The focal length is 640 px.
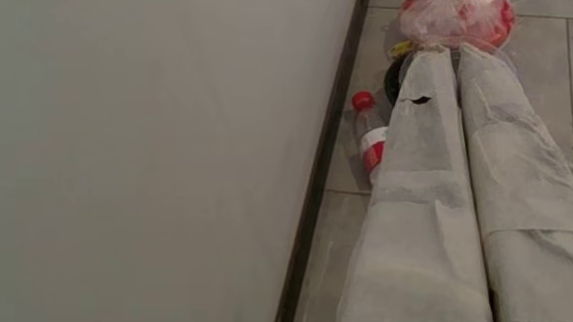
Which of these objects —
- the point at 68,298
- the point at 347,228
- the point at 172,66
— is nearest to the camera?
the point at 68,298

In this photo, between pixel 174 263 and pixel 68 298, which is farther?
pixel 174 263

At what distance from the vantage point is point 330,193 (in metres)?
0.937

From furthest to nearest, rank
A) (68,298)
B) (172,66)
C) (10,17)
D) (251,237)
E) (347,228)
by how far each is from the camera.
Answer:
(347,228) → (251,237) → (172,66) → (68,298) → (10,17)

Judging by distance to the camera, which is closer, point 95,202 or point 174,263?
point 95,202

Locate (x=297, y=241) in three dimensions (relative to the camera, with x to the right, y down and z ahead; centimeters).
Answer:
(1.8, 10.2, 85.2)

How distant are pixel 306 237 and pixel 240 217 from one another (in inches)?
9.82

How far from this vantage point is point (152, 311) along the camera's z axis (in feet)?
1.604

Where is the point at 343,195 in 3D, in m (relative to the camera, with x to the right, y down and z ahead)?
(0.084, 0.048, 0.930)

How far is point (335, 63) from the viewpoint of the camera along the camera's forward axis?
0.996 meters

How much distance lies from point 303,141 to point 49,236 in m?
0.512

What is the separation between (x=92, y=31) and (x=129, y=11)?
42mm

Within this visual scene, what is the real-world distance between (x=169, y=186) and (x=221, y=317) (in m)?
0.183

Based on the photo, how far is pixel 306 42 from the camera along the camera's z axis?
2.680 ft

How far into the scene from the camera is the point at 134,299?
18.16 inches

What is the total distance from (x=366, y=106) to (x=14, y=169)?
0.687m

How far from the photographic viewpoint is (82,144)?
1.255 ft

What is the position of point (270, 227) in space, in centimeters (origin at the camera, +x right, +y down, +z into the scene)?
(-1.4, 7.3, 74.0)

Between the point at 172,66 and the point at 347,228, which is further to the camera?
the point at 347,228

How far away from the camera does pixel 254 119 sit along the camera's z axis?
0.660m

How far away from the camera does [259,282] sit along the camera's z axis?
0.726 metres

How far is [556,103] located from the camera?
37.89 inches

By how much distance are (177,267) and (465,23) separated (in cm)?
65.5
